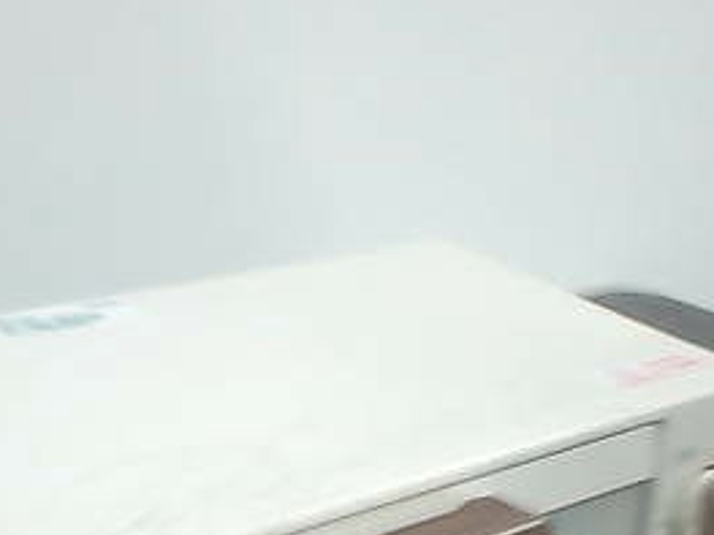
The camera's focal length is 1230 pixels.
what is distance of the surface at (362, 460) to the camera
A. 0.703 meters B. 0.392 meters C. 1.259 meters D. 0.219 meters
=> B
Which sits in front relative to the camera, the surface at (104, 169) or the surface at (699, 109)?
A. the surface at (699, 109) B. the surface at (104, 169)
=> B
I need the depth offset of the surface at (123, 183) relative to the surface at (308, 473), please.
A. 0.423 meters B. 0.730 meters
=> A
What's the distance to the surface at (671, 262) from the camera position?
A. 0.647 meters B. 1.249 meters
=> B
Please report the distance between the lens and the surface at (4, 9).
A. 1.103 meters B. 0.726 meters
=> B
